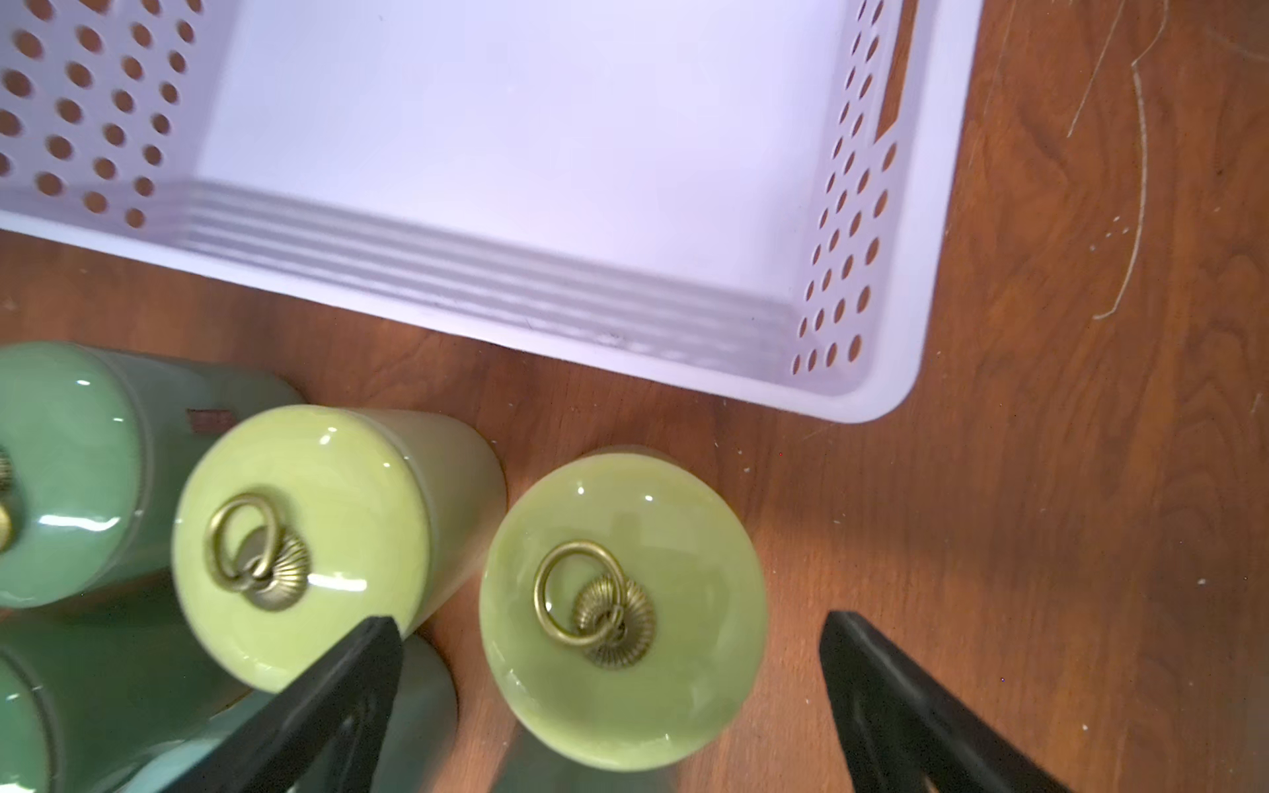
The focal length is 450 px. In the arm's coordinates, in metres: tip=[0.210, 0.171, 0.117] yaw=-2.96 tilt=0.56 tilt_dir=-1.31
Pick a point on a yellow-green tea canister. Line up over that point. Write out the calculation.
Yellow-green tea canister: at (657, 523)
Spot straight below the gripper: (621, 618)
Error right in the picture ≈ 0.009 m
Error up in the picture ≈ 0.021 m
Picture right, in the arm's axes = (cos(yaw), sin(yaw)) = (cos(-2.96), sin(-2.96)) = (-0.984, -0.181)
Picture up, in the arm's axes = (-sin(yaw), cos(yaw)) = (0.181, -0.984)
Move = error right × picture right + error up × picture up = 0.009 × (-0.984, -0.181) + 0.021 × (0.181, -0.984) = (-0.005, -0.022) m
New position = tip + move = (0.210, 0.171) + (-0.005, -0.022) = (0.205, 0.149) m
Distance to move = √((-0.005)² + (-0.022)²) = 0.023 m
Lined up to begin with (within 0.02 m)? 0.023 ≥ 0.02, so no
